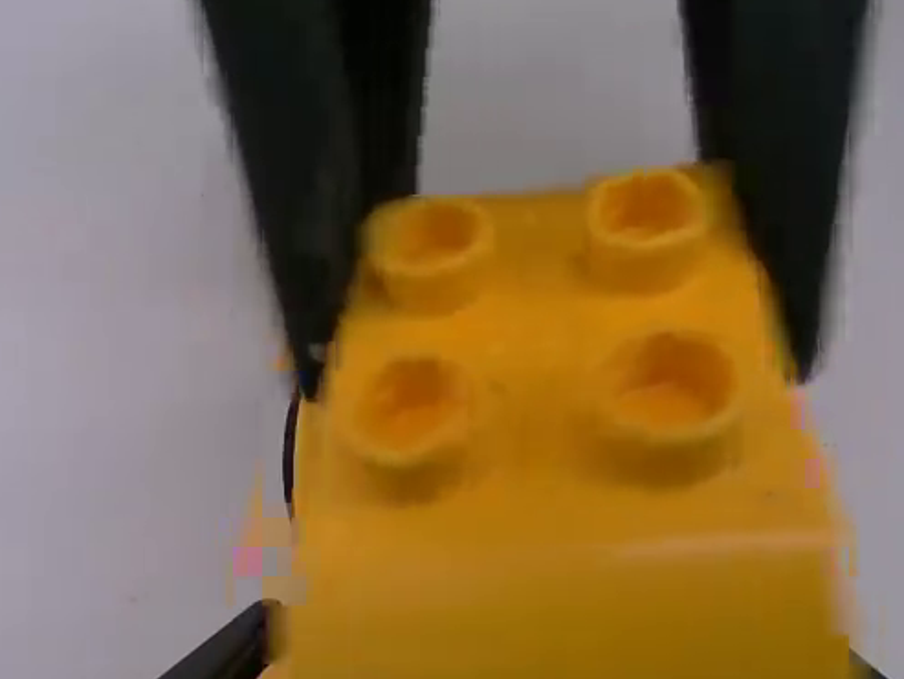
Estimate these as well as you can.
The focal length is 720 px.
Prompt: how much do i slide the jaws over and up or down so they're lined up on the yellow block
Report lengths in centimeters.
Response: Right 0.3 centimeters, then up 4.3 centimeters.

